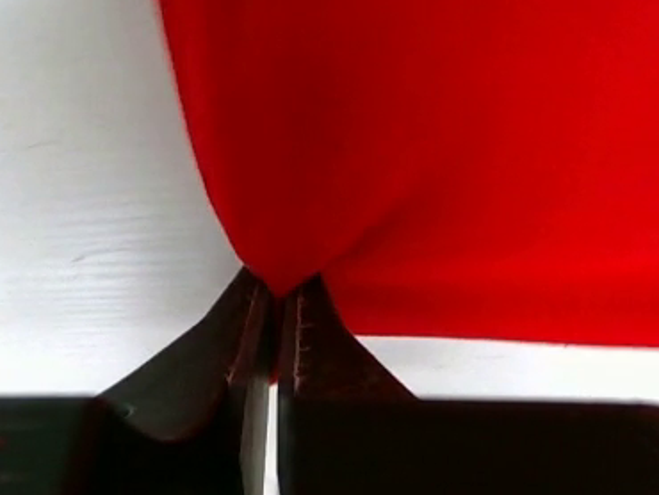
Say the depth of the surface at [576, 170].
0.125 m.
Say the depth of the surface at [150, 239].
0.140 m.
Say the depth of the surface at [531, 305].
0.157 m.
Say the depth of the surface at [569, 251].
0.143 m.
